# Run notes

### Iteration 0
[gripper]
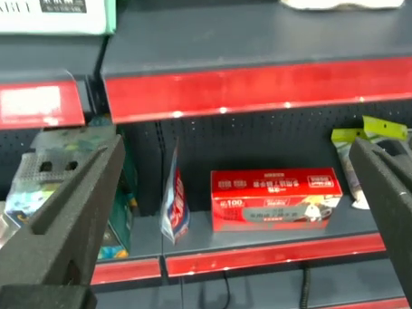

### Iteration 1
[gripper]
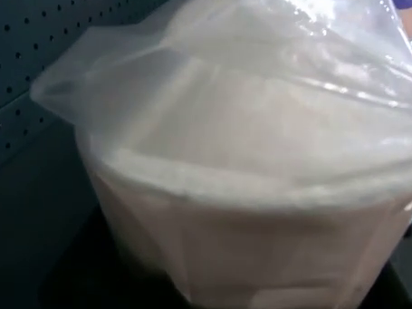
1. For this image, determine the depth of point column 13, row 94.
Around 12 inches
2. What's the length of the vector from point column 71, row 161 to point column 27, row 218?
Around 3 inches
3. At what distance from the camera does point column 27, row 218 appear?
Around 10 inches
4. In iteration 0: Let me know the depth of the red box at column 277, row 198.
Around 21 inches
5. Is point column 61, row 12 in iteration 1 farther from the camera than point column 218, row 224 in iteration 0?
No
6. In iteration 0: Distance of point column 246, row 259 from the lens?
Around 24 inches
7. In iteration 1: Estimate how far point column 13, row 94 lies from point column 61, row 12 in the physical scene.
Around 5 inches
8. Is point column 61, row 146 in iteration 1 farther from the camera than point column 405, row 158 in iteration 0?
No
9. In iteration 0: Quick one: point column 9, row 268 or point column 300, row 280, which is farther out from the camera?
Point column 300, row 280
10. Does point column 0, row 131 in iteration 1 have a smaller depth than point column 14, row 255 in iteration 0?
No
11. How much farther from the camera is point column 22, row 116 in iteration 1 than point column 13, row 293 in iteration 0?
10 inches
